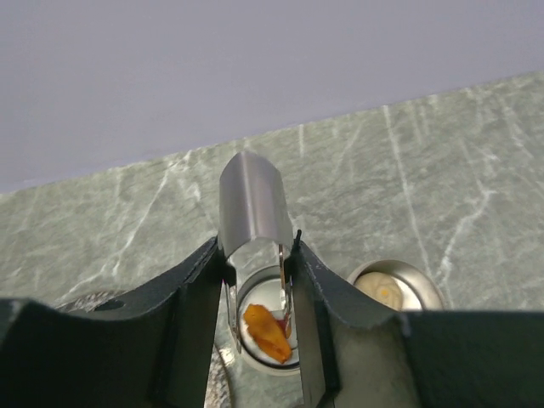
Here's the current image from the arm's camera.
The off-center distance of the speckled plate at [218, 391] from the gripper centerline is 5 cm left.
Along the camera's viewing axis, the speckled plate is 35 cm out.
